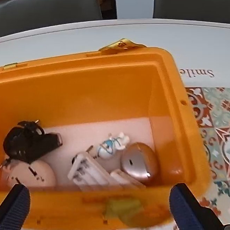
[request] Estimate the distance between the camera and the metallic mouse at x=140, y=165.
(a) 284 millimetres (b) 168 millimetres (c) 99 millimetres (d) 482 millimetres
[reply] a
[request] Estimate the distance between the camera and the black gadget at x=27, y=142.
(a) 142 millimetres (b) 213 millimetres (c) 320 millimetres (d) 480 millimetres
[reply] c
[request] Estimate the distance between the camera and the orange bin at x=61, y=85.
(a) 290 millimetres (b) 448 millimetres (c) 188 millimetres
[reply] a
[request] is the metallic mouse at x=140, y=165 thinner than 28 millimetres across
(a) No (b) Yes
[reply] a
